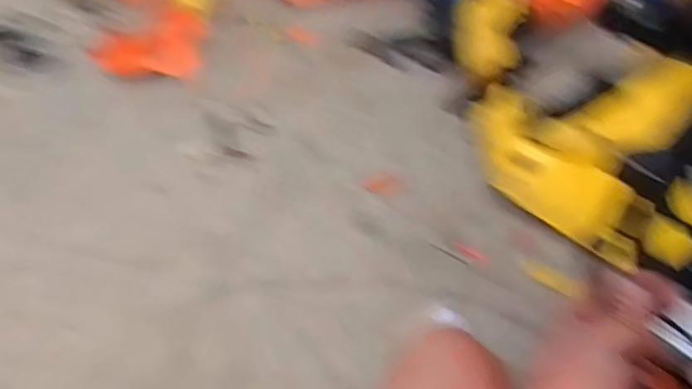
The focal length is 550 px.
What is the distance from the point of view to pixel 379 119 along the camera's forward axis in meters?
1.305

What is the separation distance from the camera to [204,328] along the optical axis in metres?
1.032

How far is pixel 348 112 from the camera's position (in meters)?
1.343

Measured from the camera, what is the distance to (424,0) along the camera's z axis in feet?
5.424

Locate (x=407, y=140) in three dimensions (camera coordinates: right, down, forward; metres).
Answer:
(0.138, -0.121, 1.274)

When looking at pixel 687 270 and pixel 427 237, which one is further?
pixel 427 237

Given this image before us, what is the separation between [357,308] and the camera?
1031 millimetres

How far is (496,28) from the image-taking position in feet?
4.670

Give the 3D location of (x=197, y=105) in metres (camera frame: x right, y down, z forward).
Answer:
(-0.383, -0.224, 1.405)

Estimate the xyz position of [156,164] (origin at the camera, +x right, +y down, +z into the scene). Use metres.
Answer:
(-0.453, -0.070, 1.293)

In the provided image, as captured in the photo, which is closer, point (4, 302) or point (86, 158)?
point (4, 302)

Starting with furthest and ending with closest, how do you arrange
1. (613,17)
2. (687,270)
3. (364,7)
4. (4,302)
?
(364,7) → (4,302) → (687,270) → (613,17)

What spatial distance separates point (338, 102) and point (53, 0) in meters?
1.061

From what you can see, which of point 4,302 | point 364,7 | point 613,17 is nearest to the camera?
point 613,17

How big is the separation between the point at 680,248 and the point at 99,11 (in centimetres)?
165.7

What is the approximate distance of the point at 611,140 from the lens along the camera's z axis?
1160 millimetres

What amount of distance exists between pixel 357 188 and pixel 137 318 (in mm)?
534

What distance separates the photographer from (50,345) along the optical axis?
3.396 ft

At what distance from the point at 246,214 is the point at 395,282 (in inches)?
14.30

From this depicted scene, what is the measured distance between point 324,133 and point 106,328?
0.652 m

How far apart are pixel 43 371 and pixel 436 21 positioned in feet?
4.249

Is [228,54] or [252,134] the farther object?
[228,54]

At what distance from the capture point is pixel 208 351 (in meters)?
1.002
